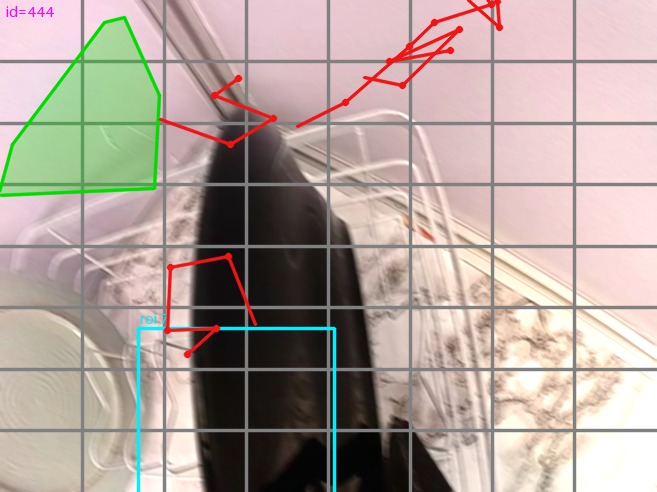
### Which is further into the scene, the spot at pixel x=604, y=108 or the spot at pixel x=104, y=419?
The more distant is the spot at pixel x=104, y=419.

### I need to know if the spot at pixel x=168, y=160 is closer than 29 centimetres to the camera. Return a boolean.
False

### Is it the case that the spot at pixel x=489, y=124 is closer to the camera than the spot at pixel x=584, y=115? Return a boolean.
False

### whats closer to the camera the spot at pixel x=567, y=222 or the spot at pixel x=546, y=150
The spot at pixel x=546, y=150 sits closer.

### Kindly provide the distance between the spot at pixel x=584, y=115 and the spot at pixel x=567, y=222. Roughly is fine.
I'd say 9 centimetres.

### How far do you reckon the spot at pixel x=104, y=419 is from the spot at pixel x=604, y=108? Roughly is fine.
I'd say 35 centimetres.

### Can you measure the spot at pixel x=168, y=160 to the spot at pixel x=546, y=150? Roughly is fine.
My estimate is 35 centimetres.

